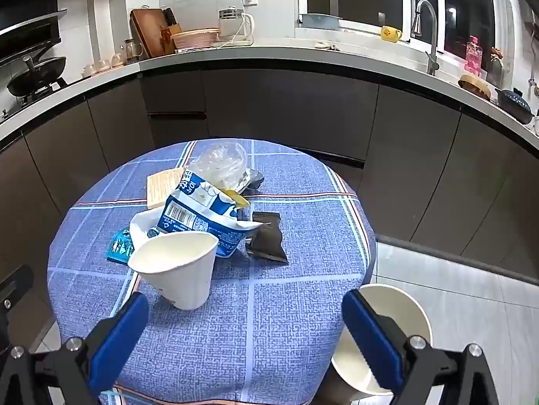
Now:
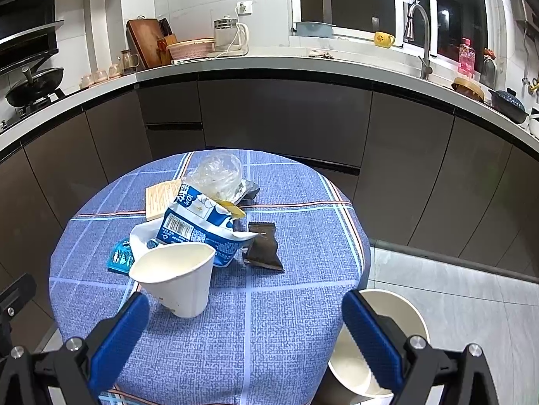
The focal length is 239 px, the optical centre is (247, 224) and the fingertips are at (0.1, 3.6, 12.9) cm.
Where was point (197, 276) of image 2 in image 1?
[198, 267]
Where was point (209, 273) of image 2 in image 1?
[211, 264]
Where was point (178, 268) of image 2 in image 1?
[180, 258]
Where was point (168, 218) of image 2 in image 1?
[170, 206]
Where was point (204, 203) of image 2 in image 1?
[207, 191]
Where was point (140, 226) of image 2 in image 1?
[141, 214]
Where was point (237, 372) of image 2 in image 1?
[239, 367]
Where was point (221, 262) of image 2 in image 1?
[224, 252]
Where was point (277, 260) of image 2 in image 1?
[281, 251]
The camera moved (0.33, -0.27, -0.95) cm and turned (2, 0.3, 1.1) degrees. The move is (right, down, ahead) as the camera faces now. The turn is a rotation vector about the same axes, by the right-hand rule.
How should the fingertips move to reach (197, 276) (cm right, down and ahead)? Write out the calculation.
Match in image 1: (198, 267)
Lens distortion: small
Corrected for the turn = (198, 267) rotated by (-2, -0.3, -1.1) degrees = (197, 277)
Parallax in y = 277 − 276 = 1 px, too small to triangulate
Depth by eye ≈ 22.4 cm
Right of the camera ≈ -4.8 cm
Down from the camera ≈ 5.0 cm
From the fingertips = (right, down, depth) − fingertips = (-4.8, 5.0, 22.4) − (0.1, 3.6, 12.9) = (-4.9, 1.4, 9.5) cm
Is that point where the fingertips would close? no
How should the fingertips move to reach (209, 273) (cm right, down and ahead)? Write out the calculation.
Match in image 1: (211, 264)
Lens distortion: small
Corrected for the turn = (211, 264) rotated by (-2, -0.3, -1.1) degrees = (210, 273)
Parallax in x = 210 − 209 = 1 px, too small to triangulate
Depth by eye ≈ 24.0 cm
Right of the camera = (x − centre x) × depth ÷ focal length = (209 − 247) × 24.0 ÷ 239 = -3.8 cm
Down from the camera = (y − centre y) × depth ÷ focal length = (273 − 224) × 24.0 ÷ 239 = 4.9 cm
From the fingertips = (right, down, depth) − fingertips = (-3.8, 4.9, 24.0) − (0.1, 3.6, 12.9) = (-3.9, 1.3, 11.1) cm
Is that point where the fingertips would close? no
